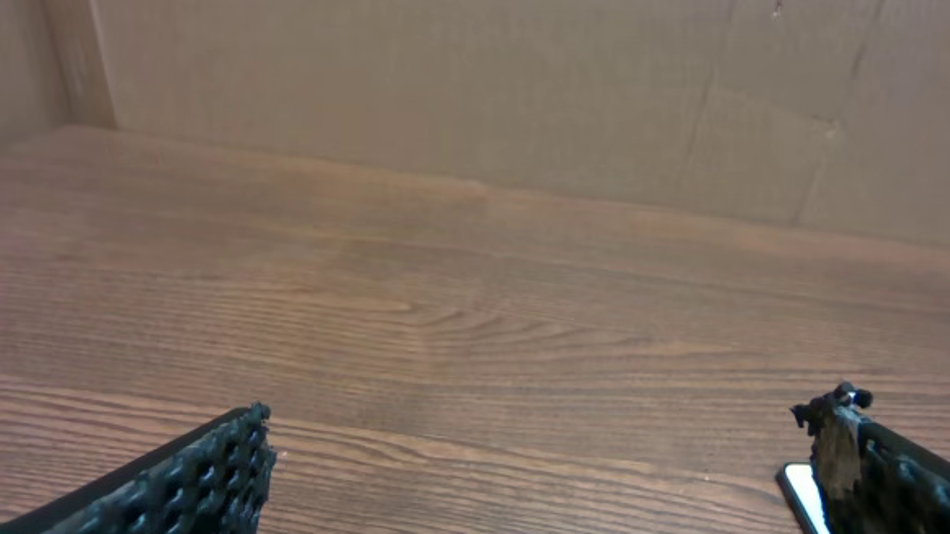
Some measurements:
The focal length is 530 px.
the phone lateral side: right
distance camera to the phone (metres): 0.300
